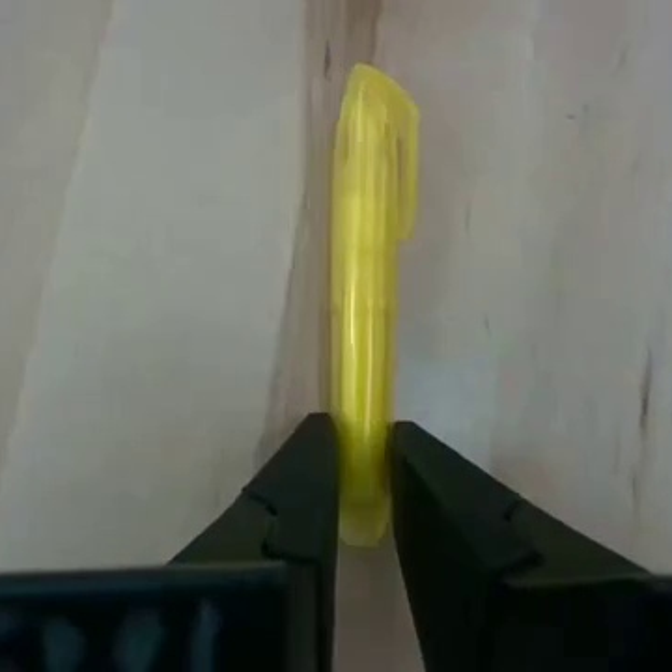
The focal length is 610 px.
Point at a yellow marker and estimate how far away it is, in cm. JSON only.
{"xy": [374, 187], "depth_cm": 8.1}
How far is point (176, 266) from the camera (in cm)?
8.6
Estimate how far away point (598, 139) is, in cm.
9.7
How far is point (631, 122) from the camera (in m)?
0.10
